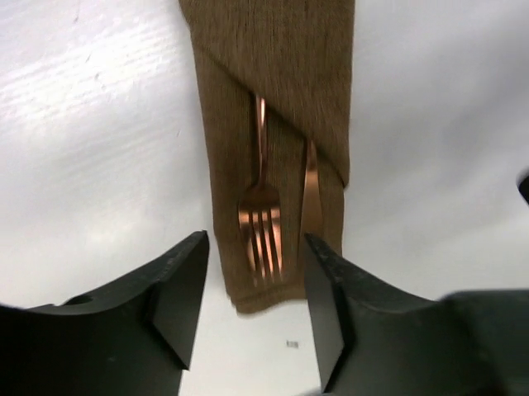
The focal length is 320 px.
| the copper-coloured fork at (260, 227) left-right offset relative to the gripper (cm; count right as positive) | 0.2 |
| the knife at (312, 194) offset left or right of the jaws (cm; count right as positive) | 3.4 |
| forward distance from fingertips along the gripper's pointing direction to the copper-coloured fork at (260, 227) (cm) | 3.3 |
